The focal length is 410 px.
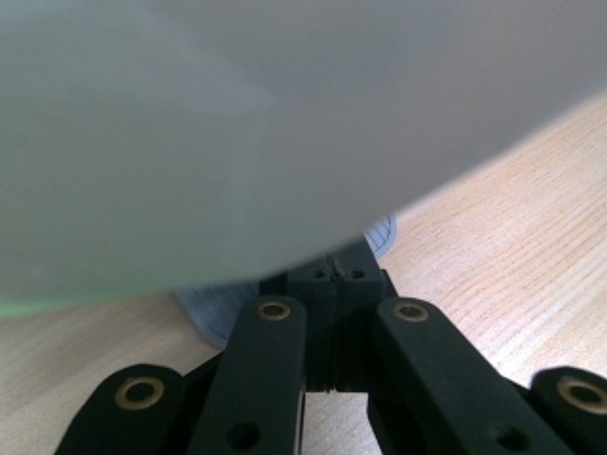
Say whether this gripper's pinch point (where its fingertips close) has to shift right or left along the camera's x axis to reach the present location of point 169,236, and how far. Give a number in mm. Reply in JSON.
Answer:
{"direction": "left", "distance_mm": 38}

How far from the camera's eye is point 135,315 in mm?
108

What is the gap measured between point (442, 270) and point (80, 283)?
108 millimetres

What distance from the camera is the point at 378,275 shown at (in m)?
0.081

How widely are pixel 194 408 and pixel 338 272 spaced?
1.48 inches

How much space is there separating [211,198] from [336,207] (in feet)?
0.124

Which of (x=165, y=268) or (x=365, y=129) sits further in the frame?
(x=365, y=129)

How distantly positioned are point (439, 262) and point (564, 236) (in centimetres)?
5.7

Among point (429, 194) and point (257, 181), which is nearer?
point (257, 181)

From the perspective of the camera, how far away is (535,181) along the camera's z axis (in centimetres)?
17.2

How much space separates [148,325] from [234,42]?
100 millimetres

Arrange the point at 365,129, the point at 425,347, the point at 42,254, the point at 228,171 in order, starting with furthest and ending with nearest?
the point at 365,129 > the point at 228,171 > the point at 42,254 > the point at 425,347

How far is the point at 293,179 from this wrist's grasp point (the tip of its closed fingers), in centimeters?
2.5

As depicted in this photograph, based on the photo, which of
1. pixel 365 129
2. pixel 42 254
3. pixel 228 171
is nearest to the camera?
pixel 42 254

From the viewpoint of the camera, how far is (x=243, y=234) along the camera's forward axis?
0.353 feet

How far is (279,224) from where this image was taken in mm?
113

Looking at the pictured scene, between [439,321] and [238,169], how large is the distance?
0.071 m

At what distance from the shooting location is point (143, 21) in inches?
5.80

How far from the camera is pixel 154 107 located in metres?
0.123

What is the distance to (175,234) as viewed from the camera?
10.2 centimetres

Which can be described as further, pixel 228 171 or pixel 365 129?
pixel 365 129

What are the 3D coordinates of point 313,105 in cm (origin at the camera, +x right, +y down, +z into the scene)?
(0.3, -4.1, 13.9)

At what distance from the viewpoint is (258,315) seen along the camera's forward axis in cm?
7.2

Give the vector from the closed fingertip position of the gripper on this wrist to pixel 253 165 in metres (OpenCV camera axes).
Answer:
(-0.019, -0.026, 0.007)

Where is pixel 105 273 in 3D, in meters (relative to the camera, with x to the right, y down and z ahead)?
(-0.046, 0.011, 0.094)

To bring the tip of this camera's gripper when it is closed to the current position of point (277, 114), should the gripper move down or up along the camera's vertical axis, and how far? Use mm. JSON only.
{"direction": "up", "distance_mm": 44}

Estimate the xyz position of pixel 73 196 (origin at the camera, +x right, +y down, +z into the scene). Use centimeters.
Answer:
(-5.6, -0.8, 9.8)
